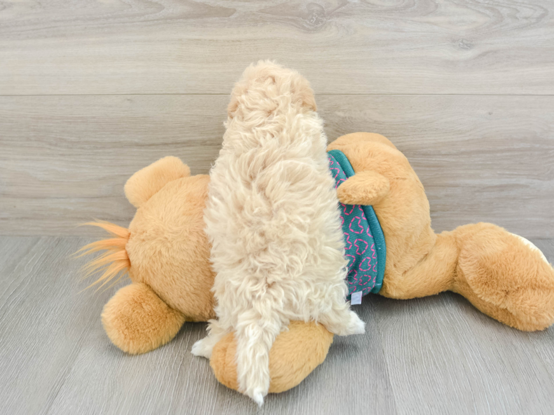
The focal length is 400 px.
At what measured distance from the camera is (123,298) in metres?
0.62

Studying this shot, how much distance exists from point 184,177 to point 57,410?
39 centimetres

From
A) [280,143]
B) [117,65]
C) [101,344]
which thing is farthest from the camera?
[117,65]

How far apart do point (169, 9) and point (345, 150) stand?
42cm

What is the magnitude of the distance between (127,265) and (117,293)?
0.05 metres

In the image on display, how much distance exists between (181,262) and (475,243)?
1.63 feet

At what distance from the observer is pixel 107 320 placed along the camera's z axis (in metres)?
0.61

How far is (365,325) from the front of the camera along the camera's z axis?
693mm

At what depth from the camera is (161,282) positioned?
621 millimetres

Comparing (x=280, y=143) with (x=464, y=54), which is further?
(x=464, y=54)

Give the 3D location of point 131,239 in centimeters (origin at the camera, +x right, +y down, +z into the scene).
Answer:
(-23, 5, 64)

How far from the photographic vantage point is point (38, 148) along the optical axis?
89 centimetres

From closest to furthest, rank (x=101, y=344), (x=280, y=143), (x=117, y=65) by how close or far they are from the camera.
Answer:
(x=280, y=143), (x=101, y=344), (x=117, y=65)

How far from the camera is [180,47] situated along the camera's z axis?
0.78 meters

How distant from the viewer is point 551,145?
82 centimetres

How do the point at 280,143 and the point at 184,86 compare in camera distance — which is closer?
the point at 280,143

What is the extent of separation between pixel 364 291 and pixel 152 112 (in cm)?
55

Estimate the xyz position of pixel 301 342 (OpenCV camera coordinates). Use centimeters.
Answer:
(3, 19, 54)

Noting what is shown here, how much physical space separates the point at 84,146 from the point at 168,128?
0.64ft

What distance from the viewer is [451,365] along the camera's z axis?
0.60 meters

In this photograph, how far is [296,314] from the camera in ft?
1.80

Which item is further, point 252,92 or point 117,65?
point 117,65

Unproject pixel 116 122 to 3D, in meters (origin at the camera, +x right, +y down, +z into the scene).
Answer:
(-0.33, -0.18, 0.84)
